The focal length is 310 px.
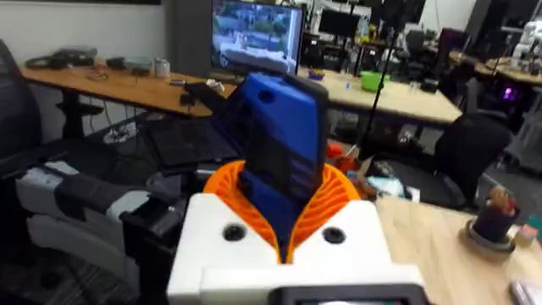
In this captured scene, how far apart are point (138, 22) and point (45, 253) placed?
1809 mm

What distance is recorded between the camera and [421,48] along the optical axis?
5606 millimetres

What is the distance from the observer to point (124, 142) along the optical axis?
2379 millimetres

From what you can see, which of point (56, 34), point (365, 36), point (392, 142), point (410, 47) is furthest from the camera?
point (410, 47)

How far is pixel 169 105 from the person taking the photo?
55.94 inches

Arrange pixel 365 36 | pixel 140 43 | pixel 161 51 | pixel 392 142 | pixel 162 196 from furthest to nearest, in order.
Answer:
pixel 365 36
pixel 161 51
pixel 140 43
pixel 392 142
pixel 162 196

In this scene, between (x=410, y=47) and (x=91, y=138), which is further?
(x=410, y=47)

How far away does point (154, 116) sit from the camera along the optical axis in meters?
2.619

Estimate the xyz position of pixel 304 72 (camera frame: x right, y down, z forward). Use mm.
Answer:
(233, -592, 2439)

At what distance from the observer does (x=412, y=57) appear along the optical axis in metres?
5.673

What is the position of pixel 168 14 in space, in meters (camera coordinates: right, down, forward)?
(-0.970, -1.208, 2.814)

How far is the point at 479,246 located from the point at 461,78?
4.806m

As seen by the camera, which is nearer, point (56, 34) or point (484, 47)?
point (56, 34)

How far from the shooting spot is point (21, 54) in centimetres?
165.8

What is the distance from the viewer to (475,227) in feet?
2.427

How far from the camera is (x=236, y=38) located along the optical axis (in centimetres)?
148.7

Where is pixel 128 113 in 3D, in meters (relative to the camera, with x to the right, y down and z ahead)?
(-1.245, -0.293, 2.631)

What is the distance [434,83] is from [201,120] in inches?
86.14

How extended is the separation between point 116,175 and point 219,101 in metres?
0.989

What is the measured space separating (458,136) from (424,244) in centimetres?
137.3

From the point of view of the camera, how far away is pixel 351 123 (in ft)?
9.685

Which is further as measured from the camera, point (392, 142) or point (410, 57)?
point (410, 57)

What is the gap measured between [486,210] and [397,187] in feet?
0.867
